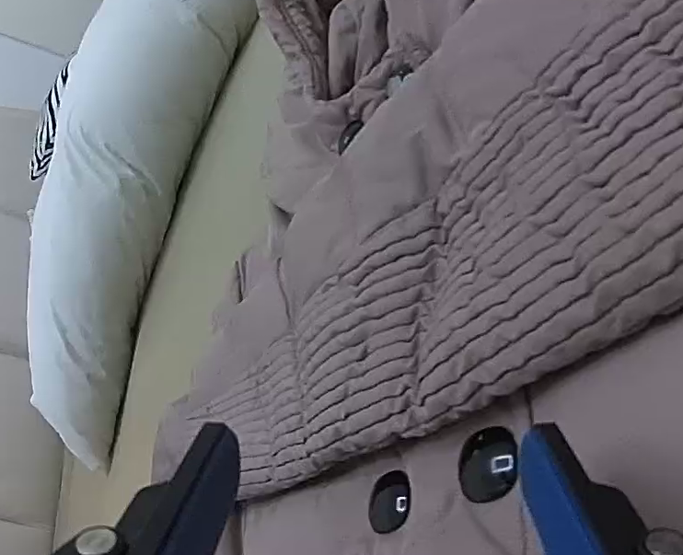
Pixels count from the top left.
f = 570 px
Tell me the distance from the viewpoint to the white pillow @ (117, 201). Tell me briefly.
About 782 millimetres from the camera.
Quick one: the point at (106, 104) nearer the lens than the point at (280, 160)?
No
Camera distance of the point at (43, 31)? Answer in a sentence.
That's 1897 millimetres.
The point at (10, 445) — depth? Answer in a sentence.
It's about 1104 millimetres away.
